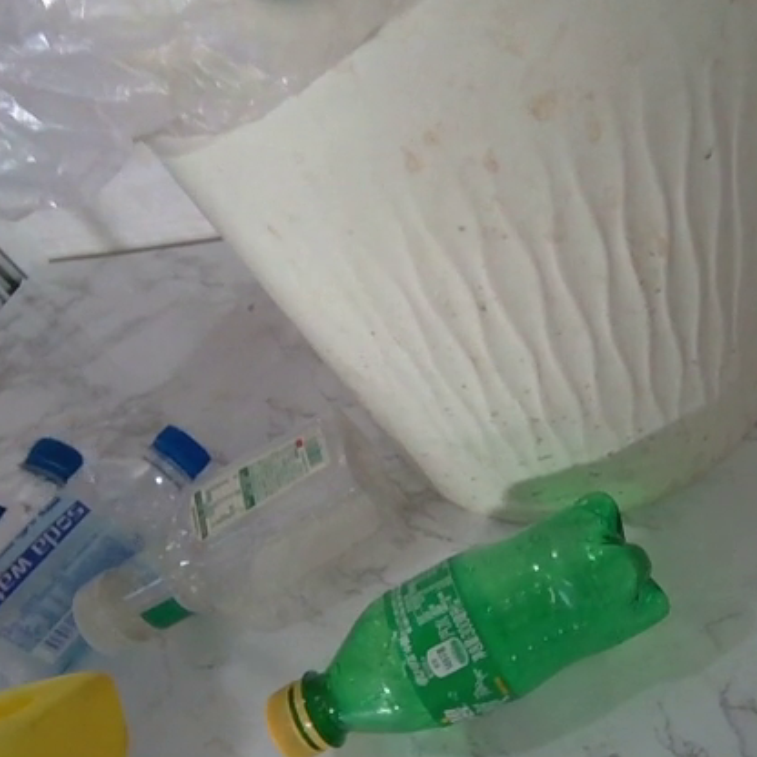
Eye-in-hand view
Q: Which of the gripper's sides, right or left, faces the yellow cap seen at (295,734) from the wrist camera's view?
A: left
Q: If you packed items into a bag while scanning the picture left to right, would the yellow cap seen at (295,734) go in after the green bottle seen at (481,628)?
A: no
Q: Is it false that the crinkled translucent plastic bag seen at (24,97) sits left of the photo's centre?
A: no
